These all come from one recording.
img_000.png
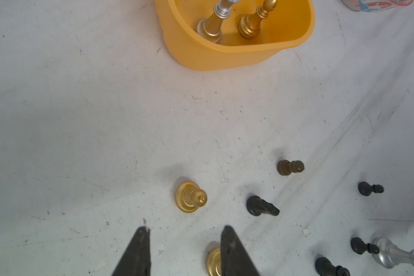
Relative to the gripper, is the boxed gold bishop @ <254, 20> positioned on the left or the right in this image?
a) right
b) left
a

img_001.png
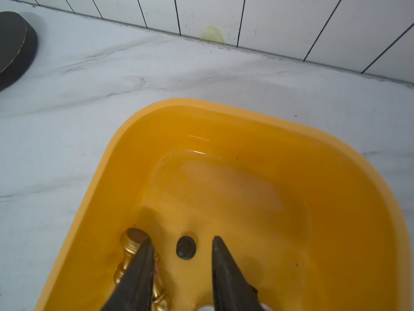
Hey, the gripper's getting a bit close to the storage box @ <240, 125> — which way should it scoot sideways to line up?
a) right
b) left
a

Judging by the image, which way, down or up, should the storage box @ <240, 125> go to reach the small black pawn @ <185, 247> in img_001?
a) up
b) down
b

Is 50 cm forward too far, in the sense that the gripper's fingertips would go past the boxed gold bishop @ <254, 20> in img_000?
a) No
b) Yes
b

